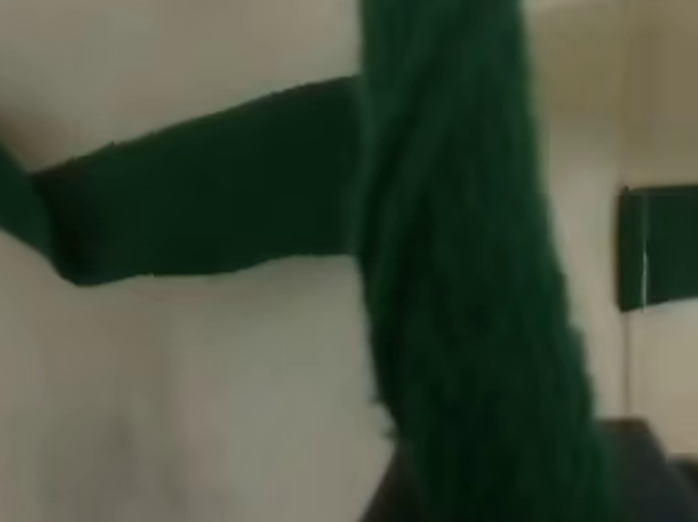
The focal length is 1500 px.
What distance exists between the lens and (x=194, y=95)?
46.9cm

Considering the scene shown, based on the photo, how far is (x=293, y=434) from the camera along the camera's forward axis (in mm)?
466

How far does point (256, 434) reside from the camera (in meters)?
0.465

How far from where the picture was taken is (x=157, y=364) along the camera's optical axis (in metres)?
0.465

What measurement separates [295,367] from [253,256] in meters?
0.039

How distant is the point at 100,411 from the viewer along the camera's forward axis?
1.516 ft

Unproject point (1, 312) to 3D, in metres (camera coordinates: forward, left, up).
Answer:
(0.464, 0.103, -0.015)

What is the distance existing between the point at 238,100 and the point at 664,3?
147 millimetres

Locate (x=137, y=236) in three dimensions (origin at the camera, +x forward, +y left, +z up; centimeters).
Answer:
(45.6, 6.3, 0.8)

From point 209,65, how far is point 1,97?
64 mm

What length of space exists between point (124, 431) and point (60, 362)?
0.028 m

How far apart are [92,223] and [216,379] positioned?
0.060 meters

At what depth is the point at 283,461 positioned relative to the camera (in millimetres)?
465

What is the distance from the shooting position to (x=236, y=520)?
1.515 ft

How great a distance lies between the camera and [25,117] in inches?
18.56

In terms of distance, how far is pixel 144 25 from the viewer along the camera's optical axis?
0.475 meters

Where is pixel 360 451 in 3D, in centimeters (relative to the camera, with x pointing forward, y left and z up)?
(46.7, -0.4, -5.8)
